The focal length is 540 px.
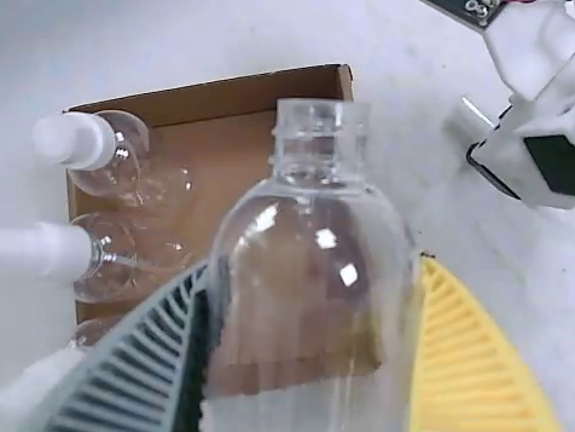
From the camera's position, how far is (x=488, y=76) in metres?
0.328

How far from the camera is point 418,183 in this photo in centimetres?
32.3

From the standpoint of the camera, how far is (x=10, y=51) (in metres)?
0.370

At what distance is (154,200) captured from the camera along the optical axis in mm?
342

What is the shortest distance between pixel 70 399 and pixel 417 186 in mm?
265

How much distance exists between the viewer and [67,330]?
33.8cm

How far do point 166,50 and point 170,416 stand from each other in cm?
31.6

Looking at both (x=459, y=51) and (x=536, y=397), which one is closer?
(x=536, y=397)

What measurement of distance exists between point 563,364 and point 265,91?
0.228 m

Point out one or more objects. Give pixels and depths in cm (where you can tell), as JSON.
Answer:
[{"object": "cardboard box", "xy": [227, 99], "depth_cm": 33.6}, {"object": "uncapped bottle", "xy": [313, 214]}]

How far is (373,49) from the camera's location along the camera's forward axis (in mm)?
338

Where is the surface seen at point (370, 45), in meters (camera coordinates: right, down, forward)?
(0.052, -0.107, 0.338)

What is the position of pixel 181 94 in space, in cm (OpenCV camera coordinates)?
(-6.3, -7.3, 32.4)

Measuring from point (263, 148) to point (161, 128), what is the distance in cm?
7.1

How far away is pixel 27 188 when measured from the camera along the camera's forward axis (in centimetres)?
35.3

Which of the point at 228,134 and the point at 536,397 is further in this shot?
the point at 228,134

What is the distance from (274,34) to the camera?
0.351 metres
